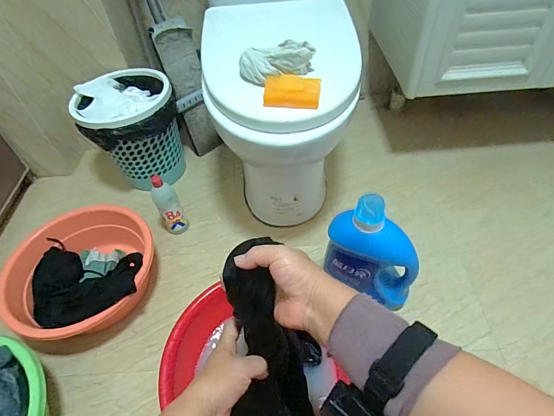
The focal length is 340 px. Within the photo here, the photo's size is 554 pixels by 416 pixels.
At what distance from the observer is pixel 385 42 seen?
101.0 cm

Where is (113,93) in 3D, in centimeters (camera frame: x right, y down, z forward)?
(-44.8, -31.3, 94.3)

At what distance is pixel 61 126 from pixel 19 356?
700 millimetres

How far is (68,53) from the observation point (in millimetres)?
978

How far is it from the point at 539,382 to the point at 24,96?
140.3cm

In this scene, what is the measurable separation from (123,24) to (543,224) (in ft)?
4.153

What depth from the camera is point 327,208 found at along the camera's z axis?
98.6 cm

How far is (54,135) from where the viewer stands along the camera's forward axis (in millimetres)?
1051

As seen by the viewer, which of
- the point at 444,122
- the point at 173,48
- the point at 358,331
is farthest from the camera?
the point at 444,122

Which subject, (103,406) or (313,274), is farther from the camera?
(103,406)

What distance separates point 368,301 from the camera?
32.0cm

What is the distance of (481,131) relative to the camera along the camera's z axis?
3.679ft

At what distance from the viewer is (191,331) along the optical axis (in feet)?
2.228

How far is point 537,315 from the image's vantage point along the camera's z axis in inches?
29.76

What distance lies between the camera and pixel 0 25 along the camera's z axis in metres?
0.865

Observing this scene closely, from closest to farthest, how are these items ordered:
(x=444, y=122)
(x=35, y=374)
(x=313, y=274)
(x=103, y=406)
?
(x=313, y=274) → (x=35, y=374) → (x=103, y=406) → (x=444, y=122)

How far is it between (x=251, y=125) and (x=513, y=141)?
0.883 metres

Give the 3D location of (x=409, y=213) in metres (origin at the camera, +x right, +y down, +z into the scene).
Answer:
(0.362, 0.015, 0.940)

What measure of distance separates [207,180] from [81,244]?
1.281ft

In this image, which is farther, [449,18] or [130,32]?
[130,32]

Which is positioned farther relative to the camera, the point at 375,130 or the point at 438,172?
the point at 375,130

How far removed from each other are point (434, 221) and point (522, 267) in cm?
22.1

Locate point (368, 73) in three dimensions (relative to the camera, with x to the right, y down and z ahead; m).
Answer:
(0.322, -0.470, 1.204)
